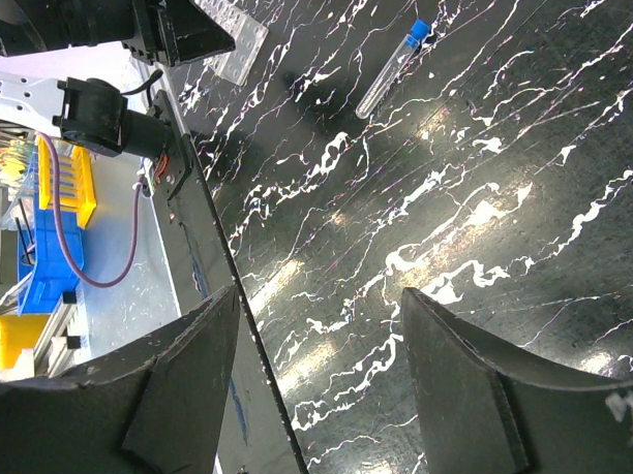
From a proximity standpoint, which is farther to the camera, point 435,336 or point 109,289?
point 109,289

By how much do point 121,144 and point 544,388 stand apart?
0.615 metres

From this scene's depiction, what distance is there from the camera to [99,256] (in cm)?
79.9

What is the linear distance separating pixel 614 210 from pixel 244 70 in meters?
0.425

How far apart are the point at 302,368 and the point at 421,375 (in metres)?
0.276

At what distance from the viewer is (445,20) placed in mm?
315

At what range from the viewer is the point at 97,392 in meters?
0.057

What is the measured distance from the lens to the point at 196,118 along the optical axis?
0.588m

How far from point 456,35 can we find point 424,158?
9.6 centimetres

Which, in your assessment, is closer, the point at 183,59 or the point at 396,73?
the point at 396,73

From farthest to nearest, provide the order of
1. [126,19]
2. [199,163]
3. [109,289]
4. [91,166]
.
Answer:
[91,166] → [109,289] → [199,163] → [126,19]

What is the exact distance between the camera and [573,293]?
23.0 cm

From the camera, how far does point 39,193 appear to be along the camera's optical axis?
829 mm

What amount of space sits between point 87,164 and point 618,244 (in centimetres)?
99.0

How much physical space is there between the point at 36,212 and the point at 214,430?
3.013 feet

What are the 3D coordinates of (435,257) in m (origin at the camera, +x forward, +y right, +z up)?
(0.295, 0.088, -0.015)

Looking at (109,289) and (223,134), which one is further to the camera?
(109,289)

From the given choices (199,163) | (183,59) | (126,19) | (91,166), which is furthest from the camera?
(91,166)

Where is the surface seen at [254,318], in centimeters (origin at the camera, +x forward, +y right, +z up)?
(43.4, -6.6, -8.8)

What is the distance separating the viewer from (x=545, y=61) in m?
0.258

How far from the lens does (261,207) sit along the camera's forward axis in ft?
1.481

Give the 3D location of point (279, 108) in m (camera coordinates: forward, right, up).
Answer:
(0.451, -0.040, 0.142)

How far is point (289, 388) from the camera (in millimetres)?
385
